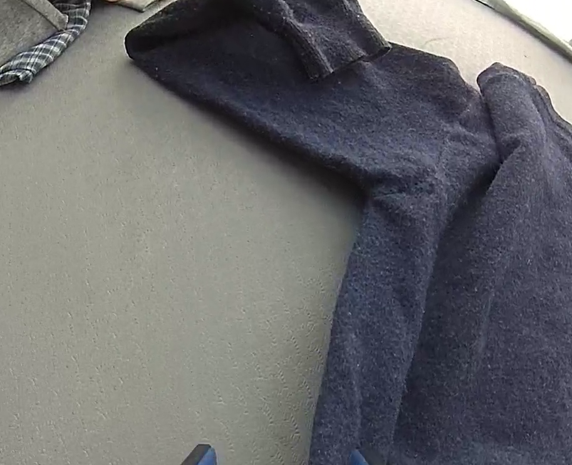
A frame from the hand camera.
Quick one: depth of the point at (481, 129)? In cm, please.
33.5

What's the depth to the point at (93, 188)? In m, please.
0.261

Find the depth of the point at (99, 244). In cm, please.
24.4

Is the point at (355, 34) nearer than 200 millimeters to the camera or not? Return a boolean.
false

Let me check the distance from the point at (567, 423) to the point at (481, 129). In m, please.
0.219

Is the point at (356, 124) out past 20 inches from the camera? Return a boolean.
false

